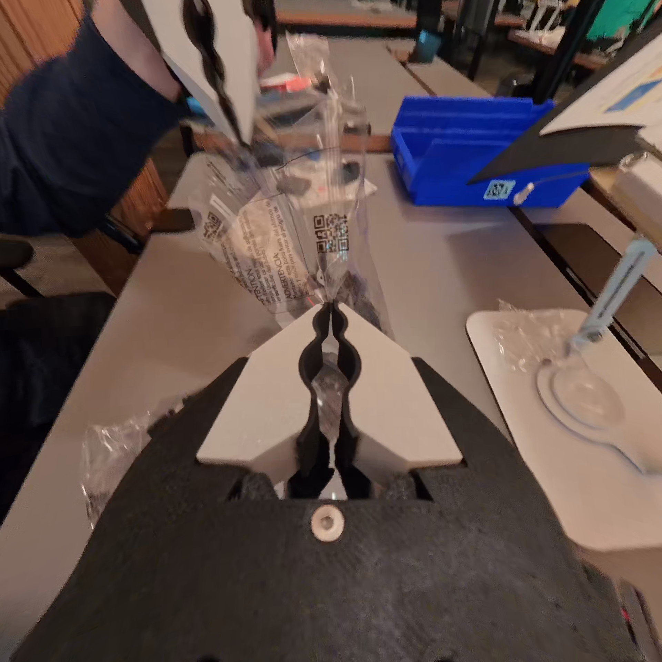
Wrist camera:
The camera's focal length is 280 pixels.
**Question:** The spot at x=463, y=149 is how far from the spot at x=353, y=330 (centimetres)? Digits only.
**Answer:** 43.1

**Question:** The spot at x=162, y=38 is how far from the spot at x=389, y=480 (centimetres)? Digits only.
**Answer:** 26.8

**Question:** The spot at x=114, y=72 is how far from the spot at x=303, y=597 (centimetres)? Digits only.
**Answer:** 39.8

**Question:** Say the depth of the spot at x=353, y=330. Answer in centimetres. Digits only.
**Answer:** 10.9

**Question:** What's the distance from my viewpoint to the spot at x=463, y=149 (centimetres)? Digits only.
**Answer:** 40.0

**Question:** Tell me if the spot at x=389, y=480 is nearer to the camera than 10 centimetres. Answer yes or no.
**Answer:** yes

